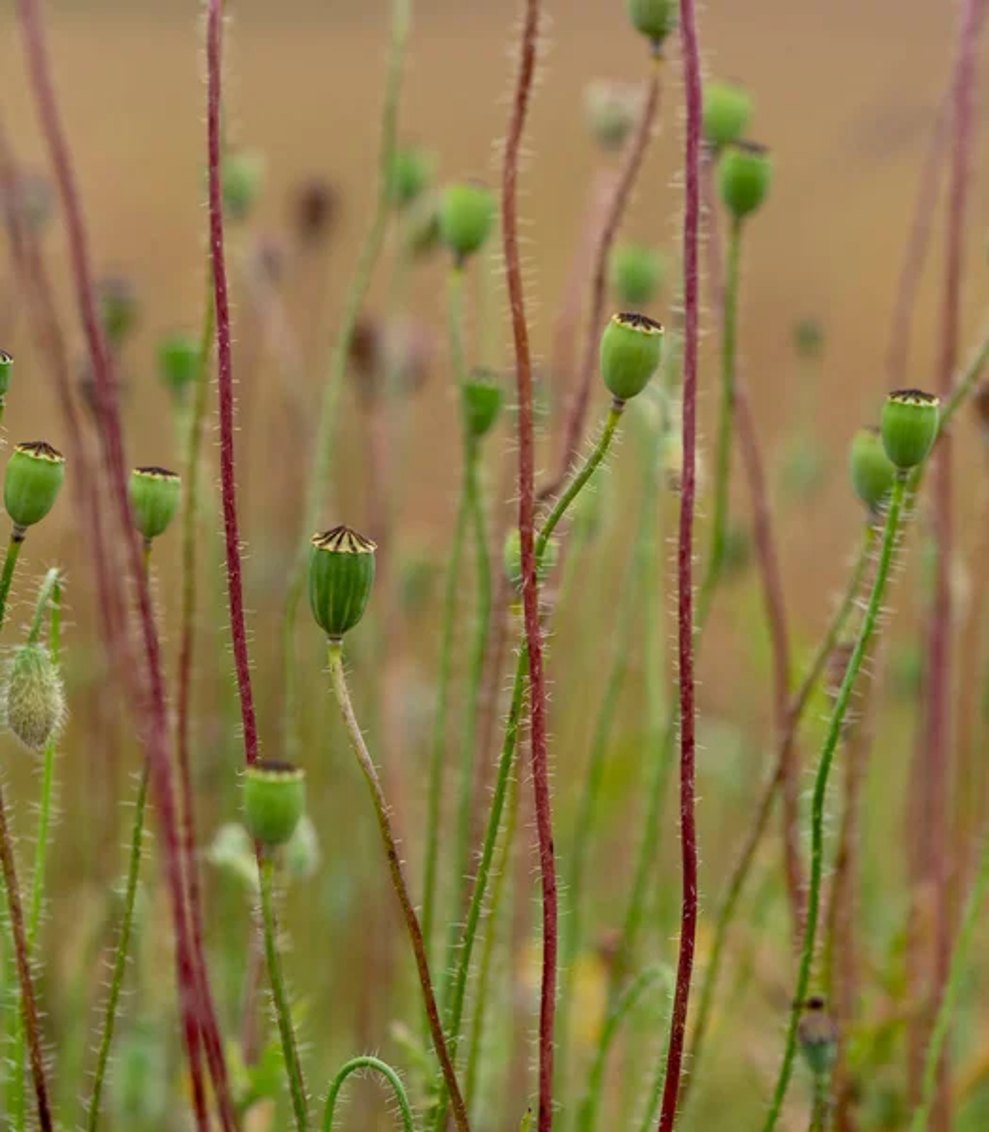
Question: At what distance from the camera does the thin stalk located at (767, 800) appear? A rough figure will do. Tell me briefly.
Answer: Roughly 47 centimeters from the viewpoint.

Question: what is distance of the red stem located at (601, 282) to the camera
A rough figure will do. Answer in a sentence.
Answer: I'd say 49 centimeters.

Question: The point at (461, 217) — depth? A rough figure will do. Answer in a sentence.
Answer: The depth is 52 centimeters.

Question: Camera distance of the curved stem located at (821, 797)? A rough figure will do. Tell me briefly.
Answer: About 41 centimeters from the camera.

